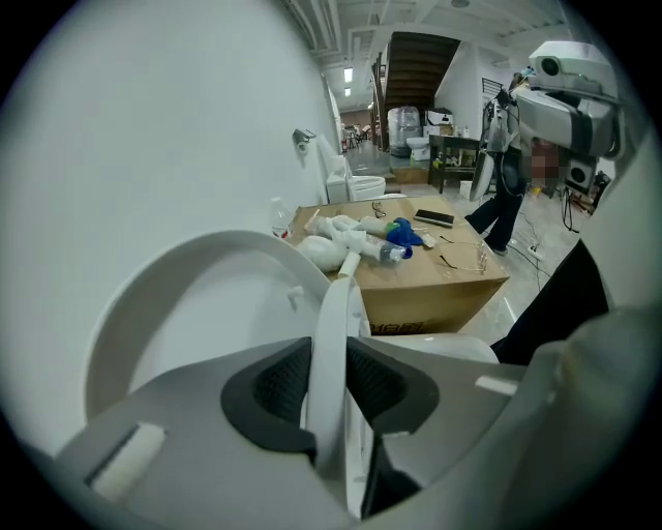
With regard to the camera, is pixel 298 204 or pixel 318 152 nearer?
pixel 298 204

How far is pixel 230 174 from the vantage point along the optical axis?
0.38 m

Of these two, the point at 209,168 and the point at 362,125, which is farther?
the point at 362,125

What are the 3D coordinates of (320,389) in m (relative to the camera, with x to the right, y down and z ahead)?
(-0.003, 0.079, 0.081)

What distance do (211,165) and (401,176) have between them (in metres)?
2.67

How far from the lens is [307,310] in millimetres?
242

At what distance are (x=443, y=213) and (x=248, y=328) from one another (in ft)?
2.57

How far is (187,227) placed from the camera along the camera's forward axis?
27.1 cm

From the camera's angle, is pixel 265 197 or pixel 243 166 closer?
pixel 243 166

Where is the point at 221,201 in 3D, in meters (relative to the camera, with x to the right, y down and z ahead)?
(-0.282, -0.167, 0.362)

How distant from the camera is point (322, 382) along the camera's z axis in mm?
84

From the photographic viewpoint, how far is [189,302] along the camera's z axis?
9.4cm

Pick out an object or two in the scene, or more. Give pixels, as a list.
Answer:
- toilet seat (333, 310)

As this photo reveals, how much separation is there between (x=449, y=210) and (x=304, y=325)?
0.76 metres

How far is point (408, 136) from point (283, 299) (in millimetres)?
3617

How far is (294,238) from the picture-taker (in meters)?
0.51

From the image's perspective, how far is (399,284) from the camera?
387mm

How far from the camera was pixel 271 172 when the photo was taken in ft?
1.95
